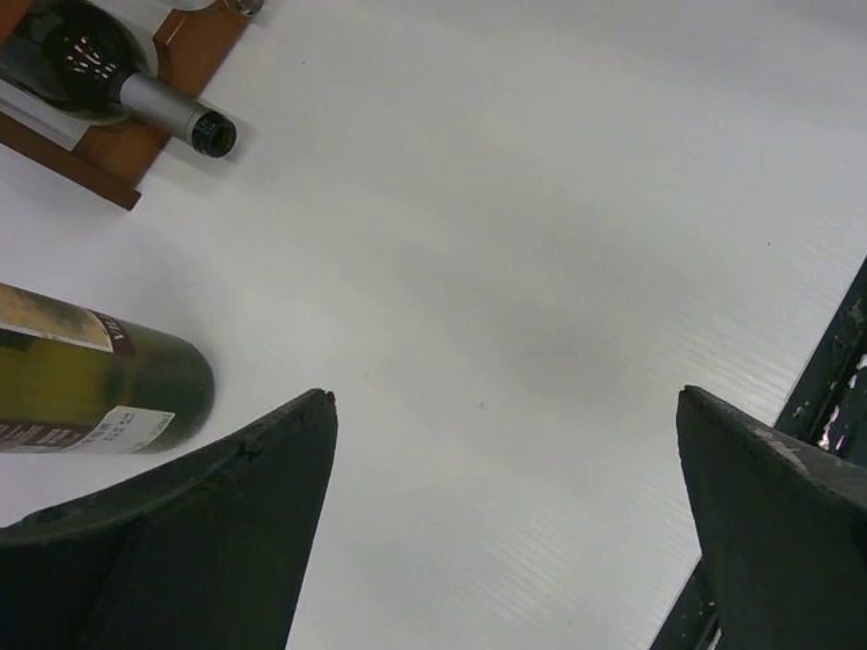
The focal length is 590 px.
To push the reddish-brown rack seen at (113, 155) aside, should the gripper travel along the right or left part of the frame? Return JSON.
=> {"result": "left"}
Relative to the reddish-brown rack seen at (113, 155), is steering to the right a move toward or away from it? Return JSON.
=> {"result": "away from"}
